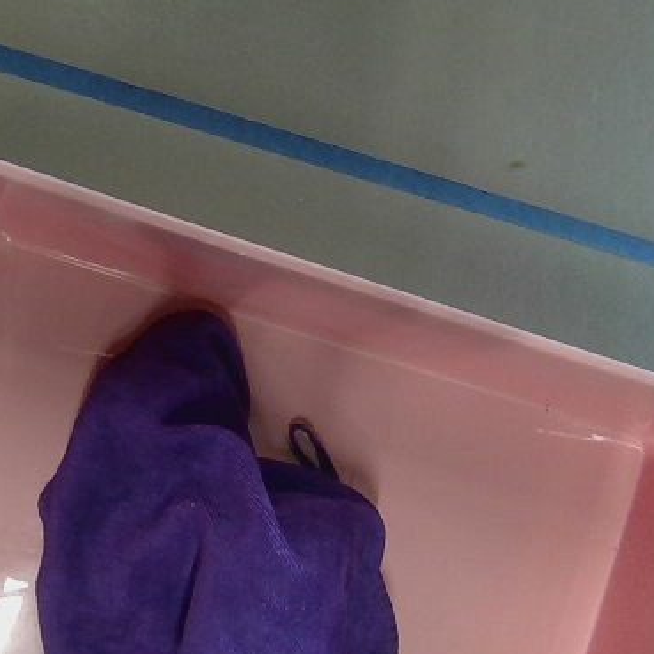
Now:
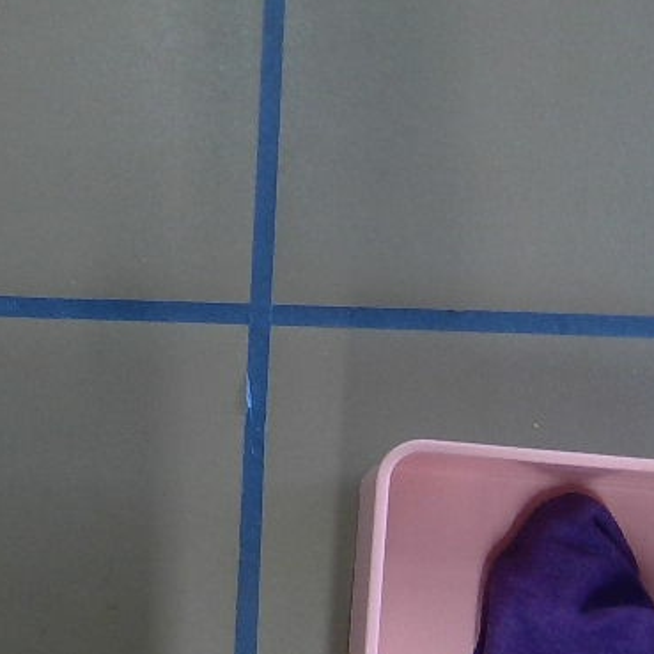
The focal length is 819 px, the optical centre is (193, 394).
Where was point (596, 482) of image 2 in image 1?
[233, 307]
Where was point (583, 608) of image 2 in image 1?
[167, 420]
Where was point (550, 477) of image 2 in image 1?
[183, 289]
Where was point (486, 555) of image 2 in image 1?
[95, 360]
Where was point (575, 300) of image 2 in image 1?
[258, 106]
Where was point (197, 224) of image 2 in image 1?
out of view
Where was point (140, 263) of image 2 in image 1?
out of view
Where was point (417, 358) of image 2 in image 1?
[73, 127]
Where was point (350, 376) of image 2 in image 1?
out of view
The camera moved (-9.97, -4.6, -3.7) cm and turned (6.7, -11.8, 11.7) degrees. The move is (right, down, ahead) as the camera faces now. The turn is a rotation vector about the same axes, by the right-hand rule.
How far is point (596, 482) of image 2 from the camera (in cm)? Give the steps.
Same point in image 1: (233, 307)
Lens distortion: small
With the camera's turn undone = (233, 307) rotated by (-6.7, 11.8, -11.7) degrees = (395, 378)
Parallax in x = 395 − 596 = -201 px
Pixels from centre = 395 − 193 = 202 px
Depth = (focal length × move right − pixels from centre × move ahead) ÷ parallax = (819 × (-9.97) − 202 × (-3.7)) ÷ (-201) = (-8165.43 − (-747.4)) ÷ (-201) = -7418.03 ÷ (-201) = 36.9 cm
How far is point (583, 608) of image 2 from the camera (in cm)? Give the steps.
Same point in image 1: (167, 420)
Lens distortion: small
With the camera's turn undone = (167, 420) rotated by (-6.7, 11.8, -11.7) degrees = (353, 505)
Parallax in x = 353 − 583 = -230 px
Pixels from centre = 353 − 193 = 160 px
Depth = (focal length × move right − pixels from centre × move ahead) ÷ parallax = (819 × (-9.97) − 160 × (-3.7)) ÷ (-230) = (-8165.43 − (-592)) ÷ (-230) = -7573.43 ÷ (-230) = 32.9 cm
